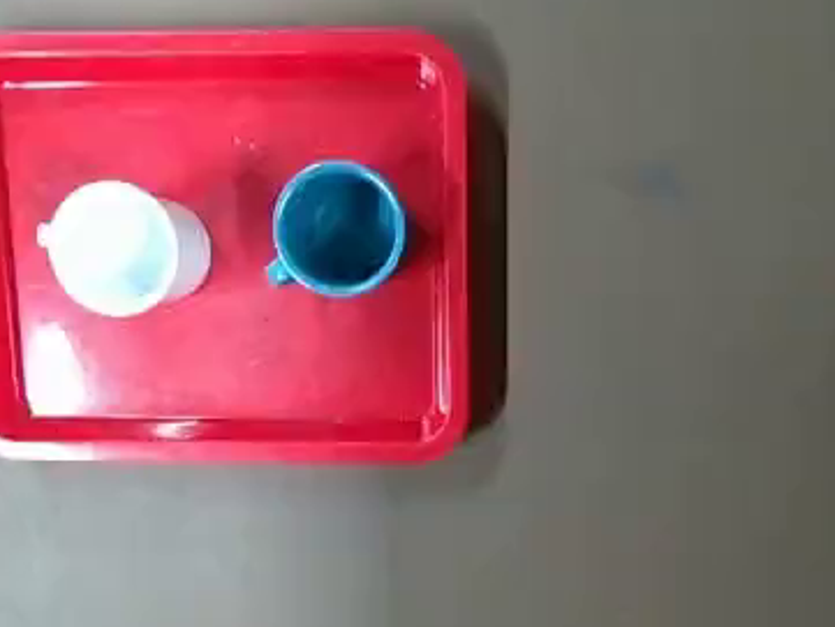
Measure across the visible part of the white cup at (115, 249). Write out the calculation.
Actual size ≈ 8.7 cm
Edges: (56, 279), (191, 212)
Size in the image = sqrt((191 - 56)^2 + (279 - 212)^2) = 151 px
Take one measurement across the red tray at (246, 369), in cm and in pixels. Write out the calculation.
Actual size ≈ 26.2 cm
Edges: (197, 31), (197, 459)
Size in the image = 459 - 31 = 428 px
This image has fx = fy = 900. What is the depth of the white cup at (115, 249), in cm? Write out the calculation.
Depth = focal length * actual size / size in the image = 900 * 8.7 / 151 = 51.9 cm
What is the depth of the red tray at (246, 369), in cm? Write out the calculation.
Depth = focal length * actual size / size in the image = 900 * 26.2 / 428 = 55.1 cm
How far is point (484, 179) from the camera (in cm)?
57.2
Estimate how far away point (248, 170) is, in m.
0.574
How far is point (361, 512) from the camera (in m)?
0.610
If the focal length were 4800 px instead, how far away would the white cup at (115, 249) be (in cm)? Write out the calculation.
Depth = focal length * actual size / size in the image = 4800 * 8.7 / 151 = 276.6 cm
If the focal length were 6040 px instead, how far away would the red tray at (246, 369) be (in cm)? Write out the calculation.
Depth = focal length * actual size / size in the image = 6040 * 26.2 / 428 = 369.7 cm
